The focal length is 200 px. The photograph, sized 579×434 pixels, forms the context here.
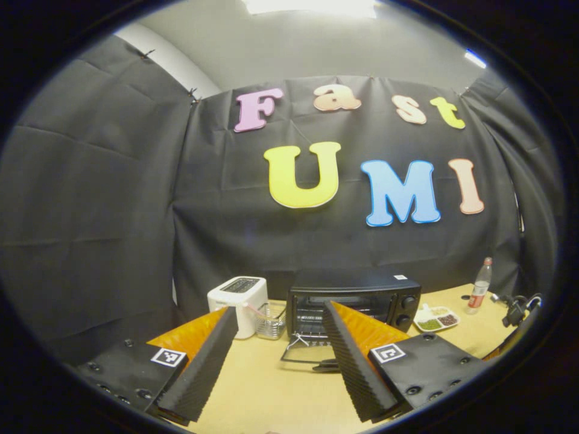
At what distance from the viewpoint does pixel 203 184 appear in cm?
91.0

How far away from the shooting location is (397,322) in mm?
389

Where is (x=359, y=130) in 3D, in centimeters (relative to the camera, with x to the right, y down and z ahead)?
(34.9, -48.0, 81.7)

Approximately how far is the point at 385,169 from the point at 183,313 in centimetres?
136.7

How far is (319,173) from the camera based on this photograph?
0.826 meters

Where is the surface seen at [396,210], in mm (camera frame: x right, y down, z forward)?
(462, -33, 741)

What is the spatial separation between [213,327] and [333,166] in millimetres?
817

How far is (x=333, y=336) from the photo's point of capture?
4.05 inches

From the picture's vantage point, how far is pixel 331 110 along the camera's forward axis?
0.858m

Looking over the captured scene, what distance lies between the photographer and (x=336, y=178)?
79.6 centimetres

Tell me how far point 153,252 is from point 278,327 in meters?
0.644

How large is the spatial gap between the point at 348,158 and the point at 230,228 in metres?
0.655

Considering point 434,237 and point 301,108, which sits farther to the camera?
point 301,108

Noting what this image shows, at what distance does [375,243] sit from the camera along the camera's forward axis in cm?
74.7

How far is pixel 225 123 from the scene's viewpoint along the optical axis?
952 mm

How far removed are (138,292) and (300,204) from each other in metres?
0.835

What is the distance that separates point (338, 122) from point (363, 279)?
0.820 meters

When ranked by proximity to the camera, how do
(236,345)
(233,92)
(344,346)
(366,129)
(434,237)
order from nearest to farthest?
(344,346) → (236,345) → (434,237) → (366,129) → (233,92)

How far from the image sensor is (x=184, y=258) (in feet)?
2.860

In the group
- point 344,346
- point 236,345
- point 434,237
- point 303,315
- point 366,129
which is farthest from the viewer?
point 366,129

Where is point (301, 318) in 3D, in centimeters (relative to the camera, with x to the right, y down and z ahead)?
(4.5, 36.2, 52.9)

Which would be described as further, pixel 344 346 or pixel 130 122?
pixel 130 122

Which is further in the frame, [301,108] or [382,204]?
[301,108]
